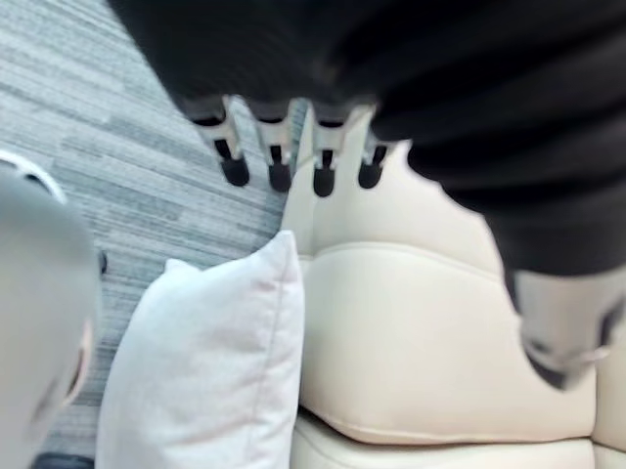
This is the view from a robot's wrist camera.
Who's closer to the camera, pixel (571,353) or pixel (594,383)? pixel (571,353)
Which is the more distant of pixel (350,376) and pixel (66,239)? pixel (350,376)
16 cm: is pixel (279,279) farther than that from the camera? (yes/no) yes
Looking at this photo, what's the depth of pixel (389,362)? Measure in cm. roughly 28.4 cm
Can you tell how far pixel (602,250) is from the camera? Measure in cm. roughly 6.2 cm
